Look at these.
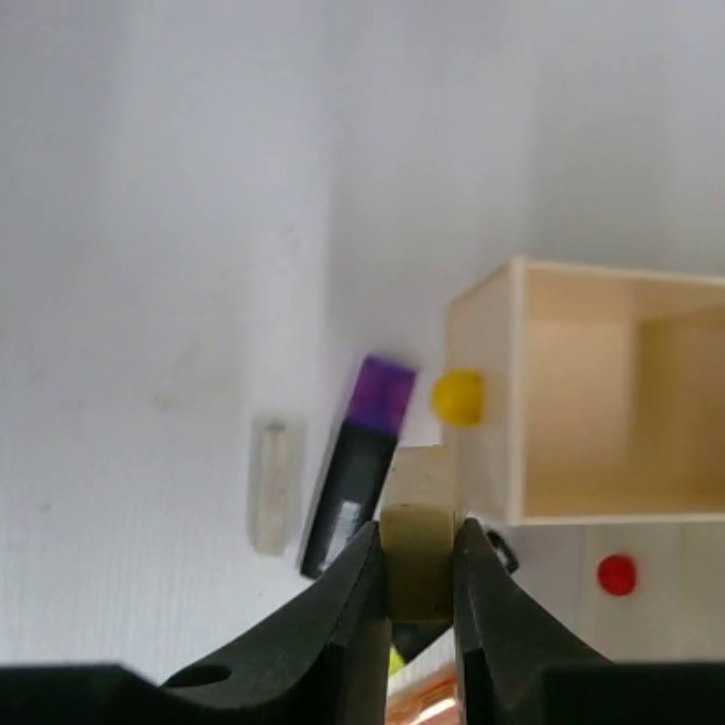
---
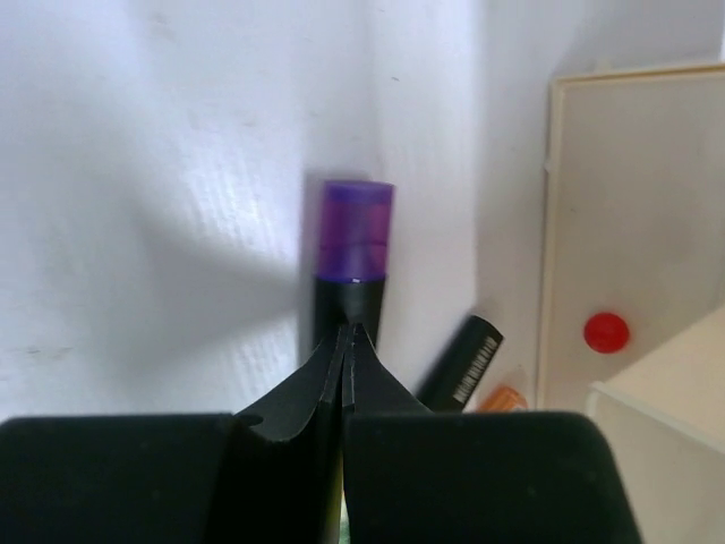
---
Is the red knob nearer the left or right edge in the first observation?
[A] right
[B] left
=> A
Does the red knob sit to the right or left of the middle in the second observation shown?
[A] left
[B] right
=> B
